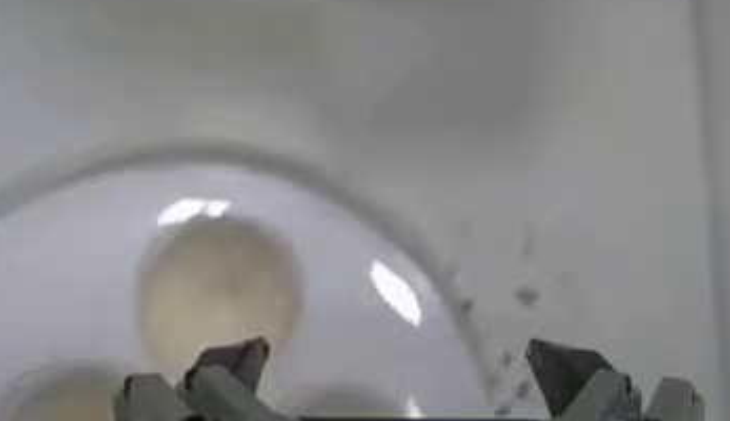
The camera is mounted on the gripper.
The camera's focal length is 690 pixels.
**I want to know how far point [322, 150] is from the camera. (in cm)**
38.4

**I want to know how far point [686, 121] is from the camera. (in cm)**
45.9

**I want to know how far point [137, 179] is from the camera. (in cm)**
34.7

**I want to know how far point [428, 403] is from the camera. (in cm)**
37.8

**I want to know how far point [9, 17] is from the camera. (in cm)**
35.9

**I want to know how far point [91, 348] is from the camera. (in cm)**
33.9

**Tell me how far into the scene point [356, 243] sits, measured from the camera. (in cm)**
37.8

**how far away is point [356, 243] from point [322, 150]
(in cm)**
5.5

